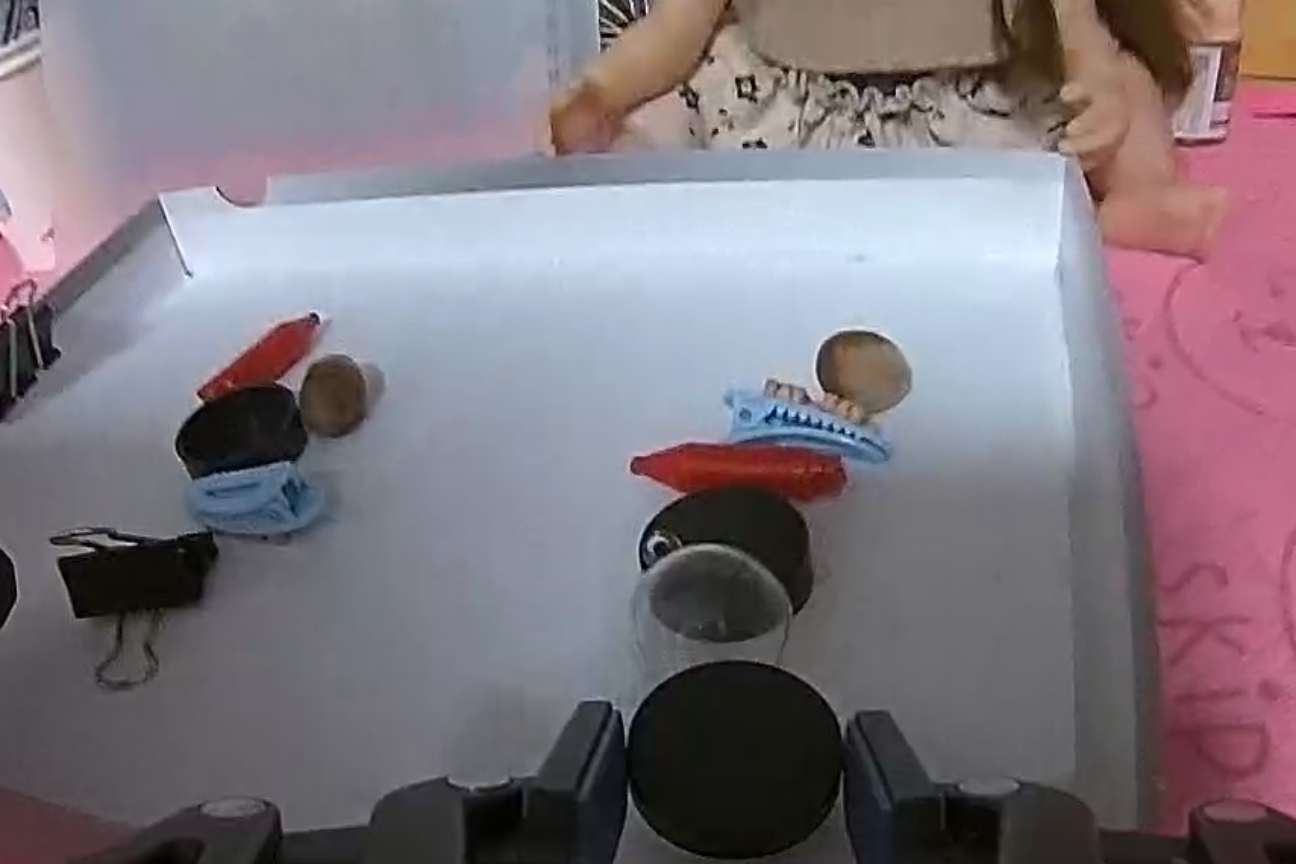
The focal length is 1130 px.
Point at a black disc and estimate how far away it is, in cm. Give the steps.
Location: (731, 751)
Endpoints: (735, 661), (735, 858)
Apparent size = 858 - 661 = 197 px
True size: about 2.4 cm
Distance from the camera = focal length * true size / apparent size = 1130 * 2.4 / 197 = 13.8 cm
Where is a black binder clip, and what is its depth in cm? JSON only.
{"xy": [15, 353], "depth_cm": 28.6}
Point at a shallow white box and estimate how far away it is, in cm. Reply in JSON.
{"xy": [555, 319], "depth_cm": 30.2}
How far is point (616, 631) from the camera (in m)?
0.22
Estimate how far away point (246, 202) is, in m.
0.34
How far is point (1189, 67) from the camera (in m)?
0.33
